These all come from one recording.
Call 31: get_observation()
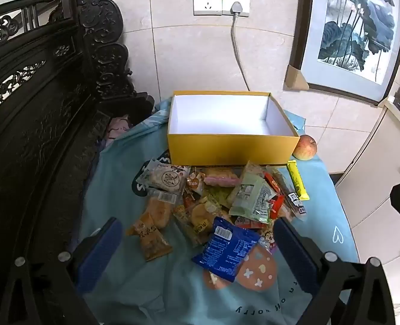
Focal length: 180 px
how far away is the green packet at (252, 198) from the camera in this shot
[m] 0.350
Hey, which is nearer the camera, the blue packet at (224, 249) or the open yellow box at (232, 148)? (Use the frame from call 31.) blue packet
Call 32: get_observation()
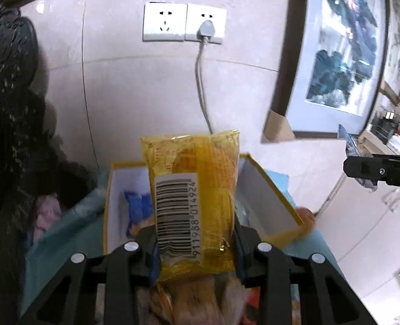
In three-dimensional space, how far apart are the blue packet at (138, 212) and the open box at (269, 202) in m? 0.280
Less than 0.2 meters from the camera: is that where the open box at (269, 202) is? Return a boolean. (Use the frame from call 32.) False
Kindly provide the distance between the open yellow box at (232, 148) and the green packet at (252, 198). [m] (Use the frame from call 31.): 0.135
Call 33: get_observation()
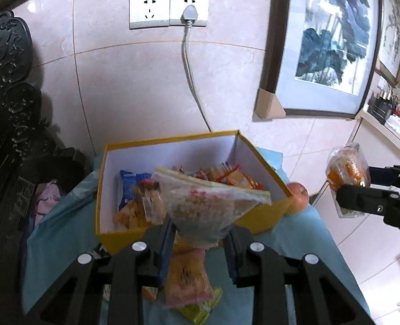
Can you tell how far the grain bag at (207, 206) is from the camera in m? 0.074
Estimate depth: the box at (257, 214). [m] 0.280
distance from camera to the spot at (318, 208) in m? 1.146
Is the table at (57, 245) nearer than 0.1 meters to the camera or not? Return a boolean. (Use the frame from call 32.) False
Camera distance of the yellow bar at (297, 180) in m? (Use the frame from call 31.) 0.441
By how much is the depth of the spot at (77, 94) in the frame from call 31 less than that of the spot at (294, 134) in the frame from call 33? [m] 0.233
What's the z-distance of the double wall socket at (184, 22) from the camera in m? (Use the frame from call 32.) 0.291
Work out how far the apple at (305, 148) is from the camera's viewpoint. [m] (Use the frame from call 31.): 0.468
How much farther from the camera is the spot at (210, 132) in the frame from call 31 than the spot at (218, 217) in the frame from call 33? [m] 0.507
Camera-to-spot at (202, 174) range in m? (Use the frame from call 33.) 0.407
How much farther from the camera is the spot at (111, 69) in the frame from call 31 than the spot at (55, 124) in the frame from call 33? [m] 0.103
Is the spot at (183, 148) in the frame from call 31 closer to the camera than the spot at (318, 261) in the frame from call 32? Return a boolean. False
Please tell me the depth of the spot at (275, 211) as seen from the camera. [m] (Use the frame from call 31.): 0.349
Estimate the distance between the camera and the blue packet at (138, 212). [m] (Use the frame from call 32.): 0.361
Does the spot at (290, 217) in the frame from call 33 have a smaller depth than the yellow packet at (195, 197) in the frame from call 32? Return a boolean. False
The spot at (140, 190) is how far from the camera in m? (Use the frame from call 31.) 0.440
